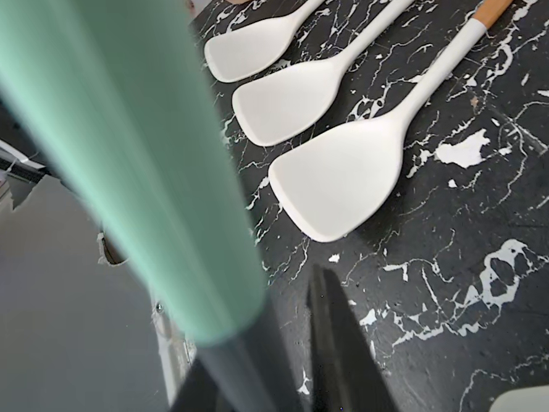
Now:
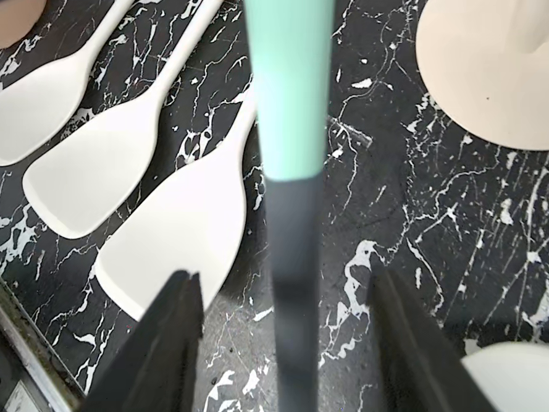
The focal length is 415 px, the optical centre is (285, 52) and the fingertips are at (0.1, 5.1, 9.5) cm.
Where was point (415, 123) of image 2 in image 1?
out of view
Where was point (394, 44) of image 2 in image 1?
out of view
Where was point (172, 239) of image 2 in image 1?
[326, 178]
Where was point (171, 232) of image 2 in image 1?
[327, 172]
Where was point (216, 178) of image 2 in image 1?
[376, 140]
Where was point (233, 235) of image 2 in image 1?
[380, 191]
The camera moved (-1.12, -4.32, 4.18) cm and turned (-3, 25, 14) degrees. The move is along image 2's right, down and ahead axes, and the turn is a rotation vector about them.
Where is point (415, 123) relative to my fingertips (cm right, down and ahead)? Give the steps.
Match in image 1: out of view, so can't triangulate
Estimated depth ≈ 29.2 cm
Right of the camera ≈ 9.1 cm
Down from the camera ≈ 4.7 cm
Offset = (right, down, depth) - fingertips = (9.1, 4.7, 29.2) - (0.1, 5.1, 9.5) = (9.0, -0.4, 19.7) cm
Would closing now pinch that exact spot? no
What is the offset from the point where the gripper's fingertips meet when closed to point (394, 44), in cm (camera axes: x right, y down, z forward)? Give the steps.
Match in image 1: out of view, so can't triangulate
Estimated depth ≈ 31.8 cm
Right of the camera = (x - centre x) * depth / focal length = (394 - 285) * 31.8 / 415 = 8.4 cm
Down from the camera = (y - centre y) * depth / focal length = (44 - 52) * 31.8 / 415 = -0.6 cm
Offset = (right, down, depth) - fingertips = (8.4, -0.6, 31.8) - (0.1, 5.1, 9.5) = (8.3, -5.7, 22.3) cm
Would closing now pinch that exact spot? no
